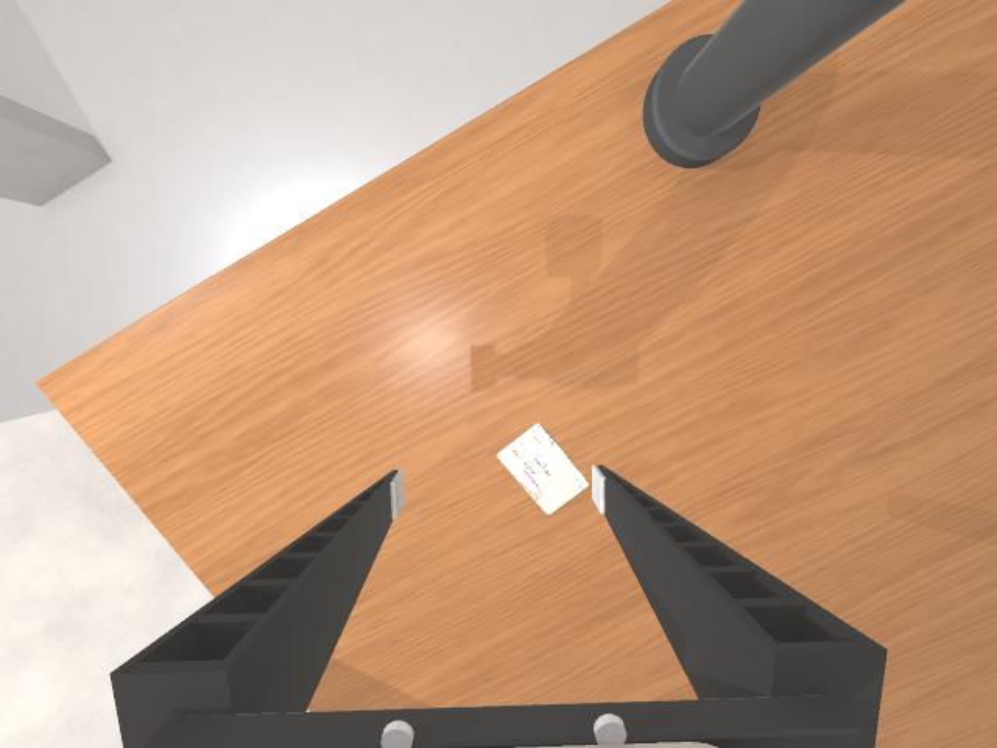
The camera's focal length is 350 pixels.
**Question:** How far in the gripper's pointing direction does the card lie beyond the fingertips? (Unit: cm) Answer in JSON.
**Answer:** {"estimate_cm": 17.6}

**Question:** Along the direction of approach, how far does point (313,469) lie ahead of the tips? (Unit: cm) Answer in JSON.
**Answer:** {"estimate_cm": 17.2}

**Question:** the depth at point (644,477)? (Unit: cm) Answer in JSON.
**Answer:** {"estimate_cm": 36.1}

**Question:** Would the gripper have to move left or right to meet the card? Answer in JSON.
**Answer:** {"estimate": "right"}

